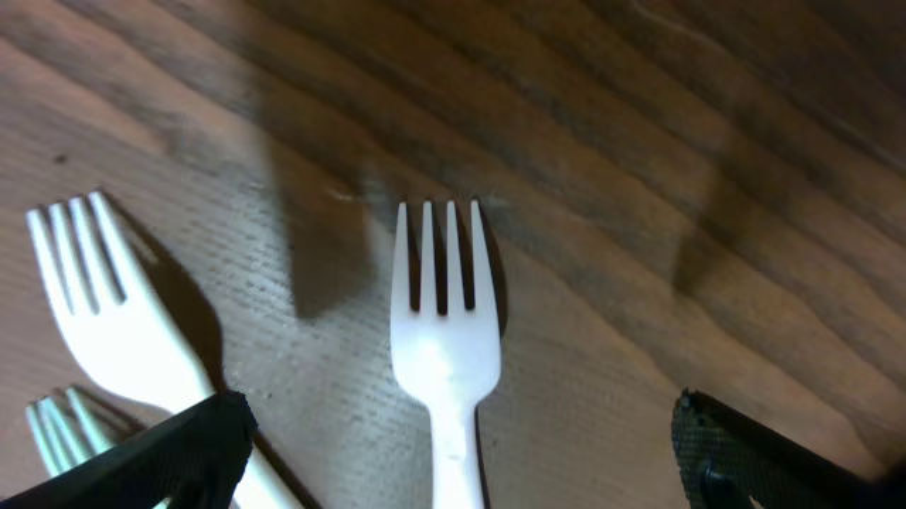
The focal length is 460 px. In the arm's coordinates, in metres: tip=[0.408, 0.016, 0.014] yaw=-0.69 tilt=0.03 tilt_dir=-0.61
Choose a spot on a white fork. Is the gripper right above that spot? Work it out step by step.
White fork: pixel (445, 345)
Where the gripper would land: (451, 355)
Gap right in the image: about -0.001 m
Gap up in the image: about 0.002 m
Image right, in the arm's axes = (cos(yaw), sin(yaw)) = (cos(-0.69), sin(-0.69)) = (0.771, -0.637)
Image up, in the arm's axes = (-sin(yaw), cos(yaw)) = (0.637, 0.771)
Move = gap right * image right + gap up * image up = -0.001 * (0.771, -0.637) + 0.002 * (0.637, 0.771) = (0.001, 0.002) m
New position = tip + move = (0.408, 0.016) + (0.001, 0.002) = (0.409, 0.018) m
Length of the move = sqrt(0.001^2 + 0.002^2) = 0.002 m
Lined up (within 0.02 m)? 0.002 < 0.02, so yes
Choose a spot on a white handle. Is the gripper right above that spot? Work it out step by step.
White handle: pixel (455, 443)
Where the gripper would land: (451, 355)
Gap right in the image: about 0.002 m
Gap up in the image: about -0.034 m
Image right, in the arm's axes = (cos(yaw), sin(yaw)) = (cos(-0.69), sin(-0.69)) = (0.771, -0.637)
Image up, in the arm's axes = (-sin(yaw), cos(yaw)) = (0.637, 0.771)
Move = gap right * image right + gap up * image up = 0.002 * (0.771, -0.637) + (-0.034) * (0.637, 0.771) = (-0.020, -0.027) m
New position = tip + move = (0.408, 0.016) + (-0.020, -0.027) = (0.388, -0.011) m
Length of the move = sqrt((-0.020)^2 + (-0.027)^2) = 0.034 m
Lined up (within 0.02 m)? 0.034 >= 0.02, so no
